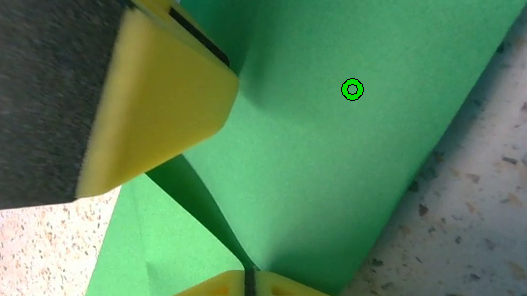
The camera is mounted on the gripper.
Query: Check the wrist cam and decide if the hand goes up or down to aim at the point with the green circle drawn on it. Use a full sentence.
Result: In the wrist camera image, pointing straight at the point with the green circle drawn on it requires the gripper to move up.
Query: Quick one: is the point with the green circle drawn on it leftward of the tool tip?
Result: no
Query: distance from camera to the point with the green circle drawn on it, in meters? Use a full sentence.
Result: Measured from the camera, the point with the green circle drawn on it is 0.086m away.
